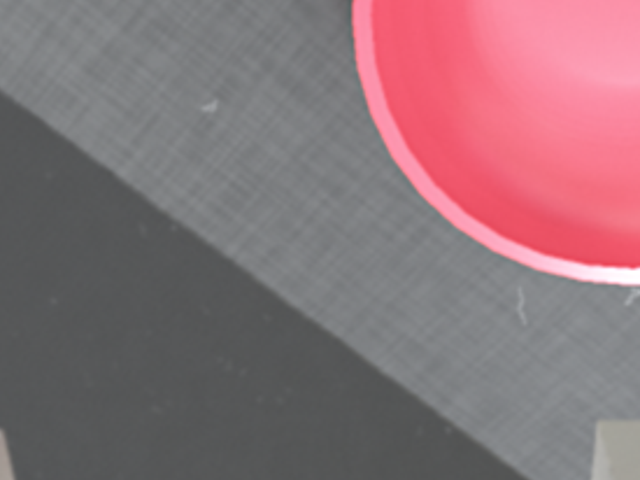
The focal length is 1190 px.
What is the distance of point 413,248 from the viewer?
0.850ft

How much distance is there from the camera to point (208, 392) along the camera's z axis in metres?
1.324

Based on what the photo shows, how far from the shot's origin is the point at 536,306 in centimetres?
26.4

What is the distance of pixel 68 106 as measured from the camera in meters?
0.248

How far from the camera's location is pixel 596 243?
231 millimetres

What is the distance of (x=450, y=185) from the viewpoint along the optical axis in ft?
0.735

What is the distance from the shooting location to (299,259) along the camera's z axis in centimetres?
26.2
